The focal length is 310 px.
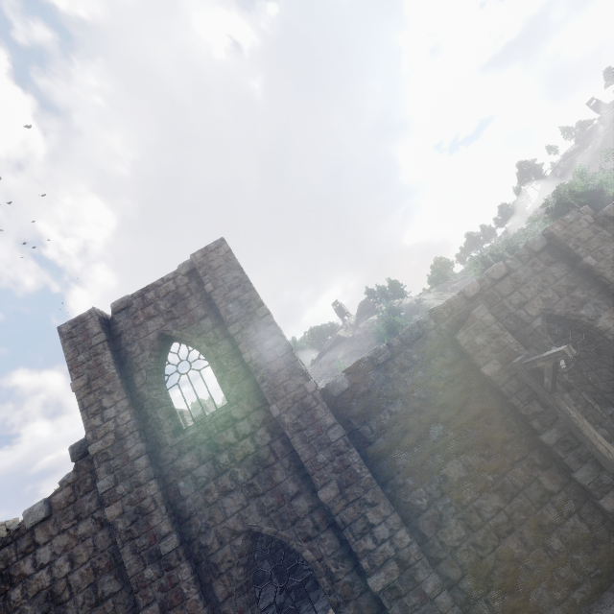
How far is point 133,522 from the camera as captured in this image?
748 centimetres

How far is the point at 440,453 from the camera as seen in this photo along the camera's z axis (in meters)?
7.85

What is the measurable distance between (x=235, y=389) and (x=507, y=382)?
290 inches

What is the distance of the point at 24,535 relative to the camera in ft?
25.9

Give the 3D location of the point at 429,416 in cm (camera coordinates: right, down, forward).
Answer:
(326, 292, 817)

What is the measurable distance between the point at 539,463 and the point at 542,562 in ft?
6.73

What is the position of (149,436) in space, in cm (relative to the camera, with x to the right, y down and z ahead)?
(-438, 361, 852)

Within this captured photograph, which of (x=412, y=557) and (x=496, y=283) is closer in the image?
(x=412, y=557)

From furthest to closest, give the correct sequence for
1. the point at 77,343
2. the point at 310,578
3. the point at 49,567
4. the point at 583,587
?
the point at 310,578 > the point at 77,343 > the point at 49,567 > the point at 583,587

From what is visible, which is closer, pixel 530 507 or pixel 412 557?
pixel 412 557

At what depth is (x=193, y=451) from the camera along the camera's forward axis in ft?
27.2

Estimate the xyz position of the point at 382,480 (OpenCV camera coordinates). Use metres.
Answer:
(1.90, 4.37, 7.75)

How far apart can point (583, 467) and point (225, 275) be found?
10.6 m

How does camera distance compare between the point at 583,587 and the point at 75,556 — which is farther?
the point at 75,556

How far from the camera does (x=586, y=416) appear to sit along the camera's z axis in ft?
24.9

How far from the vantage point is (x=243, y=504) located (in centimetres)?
773

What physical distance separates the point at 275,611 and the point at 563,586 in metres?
11.4

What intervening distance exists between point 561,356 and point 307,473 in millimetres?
6263

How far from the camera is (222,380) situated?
29.6 feet

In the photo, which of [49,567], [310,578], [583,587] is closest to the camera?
[583,587]

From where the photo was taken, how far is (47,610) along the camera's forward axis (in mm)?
7293

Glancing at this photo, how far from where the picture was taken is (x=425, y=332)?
9008 mm

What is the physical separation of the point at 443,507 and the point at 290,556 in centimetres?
1194
